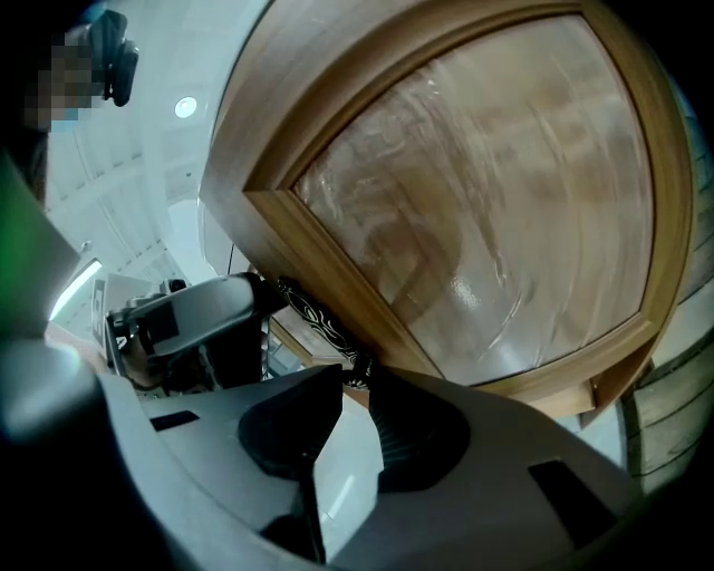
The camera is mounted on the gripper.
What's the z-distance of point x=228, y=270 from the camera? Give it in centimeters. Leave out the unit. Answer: 24.9
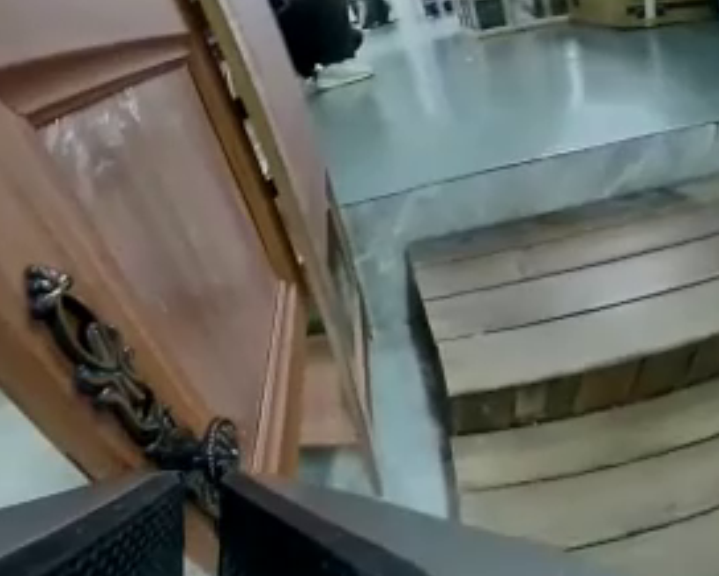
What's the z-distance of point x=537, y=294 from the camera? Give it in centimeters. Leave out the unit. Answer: 60.8
